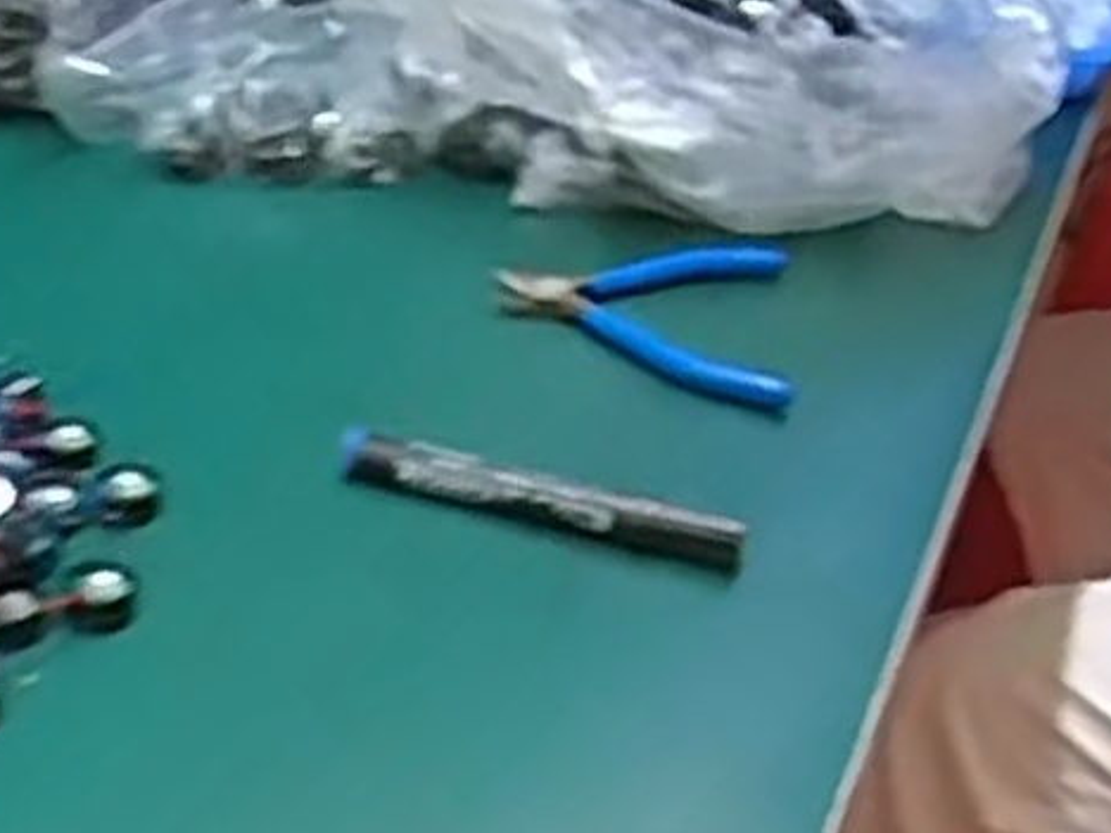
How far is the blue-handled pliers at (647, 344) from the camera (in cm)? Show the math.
Edge pixels: (493, 276), (789, 262)
Actual size parallel to the image plane ≈ 11.8 cm
Apparent size = √((789 − 493)² + (276 − 262)²) = 296 px
Focal length ≈ 1770 px
Depth = focal length × actual size / apparent size = 1770 × 11.8 / 296 = 70.6 cm
